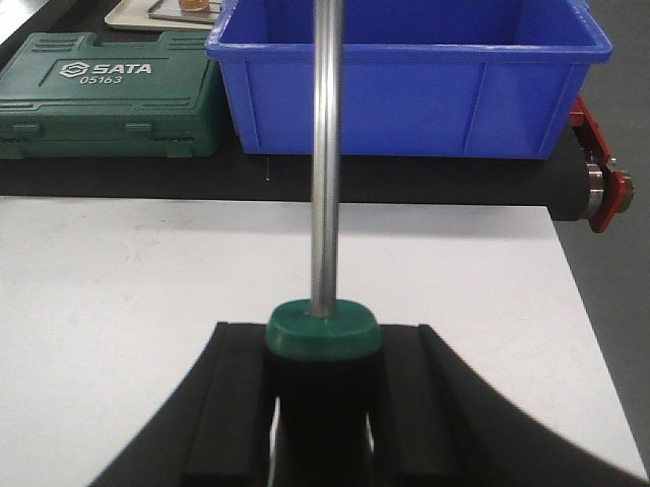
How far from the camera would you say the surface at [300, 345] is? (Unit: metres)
0.103 metres
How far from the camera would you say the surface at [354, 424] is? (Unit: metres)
0.105 metres
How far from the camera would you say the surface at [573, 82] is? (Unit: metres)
0.620 metres
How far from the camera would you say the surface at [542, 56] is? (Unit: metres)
0.585 metres
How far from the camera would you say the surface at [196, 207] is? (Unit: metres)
0.724 metres
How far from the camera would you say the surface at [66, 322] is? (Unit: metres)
0.594 metres
